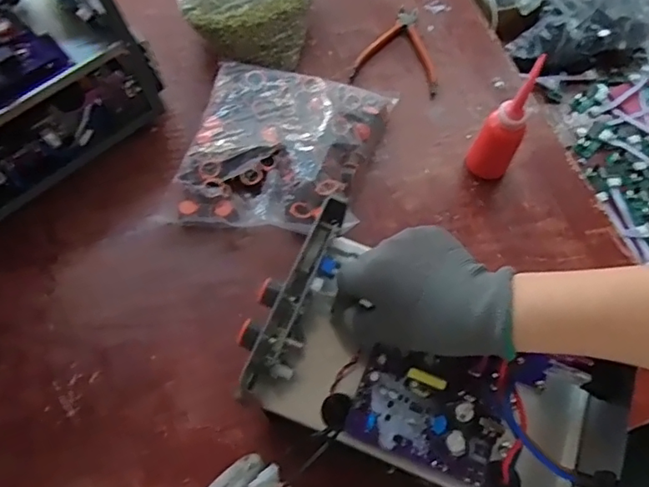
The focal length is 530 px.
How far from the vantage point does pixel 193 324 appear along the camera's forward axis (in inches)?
21.49

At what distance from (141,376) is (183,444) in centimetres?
7.9

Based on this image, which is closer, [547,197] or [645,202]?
[547,197]

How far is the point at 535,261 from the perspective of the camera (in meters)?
0.577

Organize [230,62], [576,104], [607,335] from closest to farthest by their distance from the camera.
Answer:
1. [607,335]
2. [230,62]
3. [576,104]

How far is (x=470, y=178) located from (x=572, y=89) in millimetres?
311

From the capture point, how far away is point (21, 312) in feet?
1.768

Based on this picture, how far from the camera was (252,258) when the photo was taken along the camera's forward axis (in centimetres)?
57.7

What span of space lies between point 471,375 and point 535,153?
341 mm

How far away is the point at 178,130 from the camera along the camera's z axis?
0.649 meters

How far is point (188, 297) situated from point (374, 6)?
461 millimetres

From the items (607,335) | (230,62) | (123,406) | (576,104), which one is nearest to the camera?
(607,335)

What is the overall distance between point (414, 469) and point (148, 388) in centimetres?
27.6

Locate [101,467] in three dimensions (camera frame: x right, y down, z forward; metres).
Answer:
(-0.203, 0.204, 0.484)

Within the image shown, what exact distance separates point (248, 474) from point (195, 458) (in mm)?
173

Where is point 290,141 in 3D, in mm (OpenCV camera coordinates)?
(-35, -107, 558)

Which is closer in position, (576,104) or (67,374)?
(67,374)

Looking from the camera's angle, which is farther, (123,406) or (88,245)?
(88,245)

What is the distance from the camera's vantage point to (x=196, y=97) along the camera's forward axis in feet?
2.210

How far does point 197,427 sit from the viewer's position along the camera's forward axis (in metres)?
0.496

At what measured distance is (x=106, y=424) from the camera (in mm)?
501

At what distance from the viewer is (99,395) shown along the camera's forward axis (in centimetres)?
51.2

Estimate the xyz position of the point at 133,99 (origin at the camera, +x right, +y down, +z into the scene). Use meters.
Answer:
(-0.224, -0.168, 0.623)
